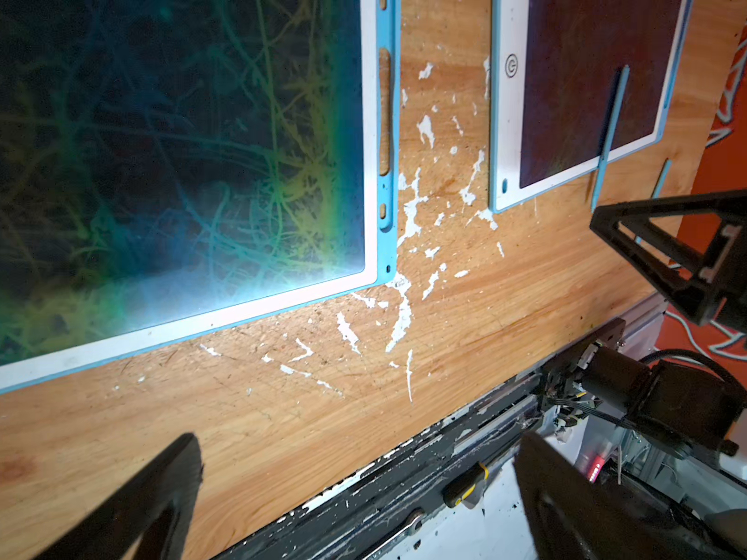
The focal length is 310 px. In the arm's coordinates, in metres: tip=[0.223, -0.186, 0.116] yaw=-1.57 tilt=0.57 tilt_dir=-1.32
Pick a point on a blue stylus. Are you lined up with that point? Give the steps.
Blue stylus: at (625, 71)
Spot straight below the gripper: (262, 319)
Error right in the picture: about 0.335 m
Error up in the picture: about 0.146 m
Picture right, in the arm's axes = (cos(yaw), sin(yaw)) = (cos(-1.57), sin(-1.57)) = (0.001, -1.000)
Picture up, in the arm's axes = (-sin(yaw), cos(yaw)) = (1.000, 0.001)
Move = error right * picture right + error up * picture up = 0.335 * (0.001, -1.000) + 0.146 * (1.000, 0.001) = (0.146, -0.335) m
New position = tip + move = (0.223, -0.186) + (0.146, -0.335) = (0.369, -0.521) m
Length of the move = sqrt(0.146^2 + (-0.335)^2) = 0.365 m
Lined up (within 0.02 m)? 0.365 >= 0.02, so no
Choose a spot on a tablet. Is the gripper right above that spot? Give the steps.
Tablet: at (566, 45)
Spot straight below the gripper: (262, 319)
Error right in the picture: about 0.240 m
Error up in the picture: about 0.152 m
Picture right, in the arm's axes = (cos(yaw), sin(yaw)) = (cos(-1.57), sin(-1.57)) = (0.001, -1.000)
Picture up, in the arm's axes = (-sin(yaw), cos(yaw)) = (1.000, 0.001)
Move = error right * picture right + error up * picture up = 0.240 * (0.001, -1.000) + 0.152 * (1.000, 0.001) = (0.152, -0.240) m
New position = tip + move = (0.223, -0.186) + (0.152, -0.240) = (0.375, -0.426) m
Length of the move = sqrt(0.152^2 + (-0.240)^2) = 0.284 m
Lined up (within 0.02 m)? 0.284 >= 0.02, so no
